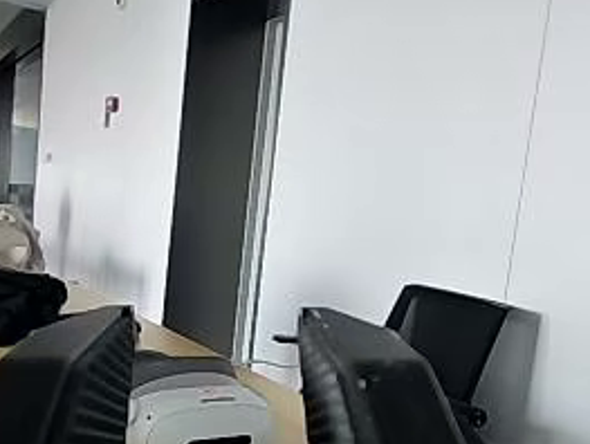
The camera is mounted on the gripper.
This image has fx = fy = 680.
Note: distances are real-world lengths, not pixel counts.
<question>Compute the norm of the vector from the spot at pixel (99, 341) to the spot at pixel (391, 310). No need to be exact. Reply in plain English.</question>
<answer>About 201 centimeters apart.</answer>
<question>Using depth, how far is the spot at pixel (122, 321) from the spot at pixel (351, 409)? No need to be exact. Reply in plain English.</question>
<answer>About 4 centimeters.</answer>
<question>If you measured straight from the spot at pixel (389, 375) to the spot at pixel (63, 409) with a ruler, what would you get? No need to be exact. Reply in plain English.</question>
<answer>About 3 centimeters apart.</answer>
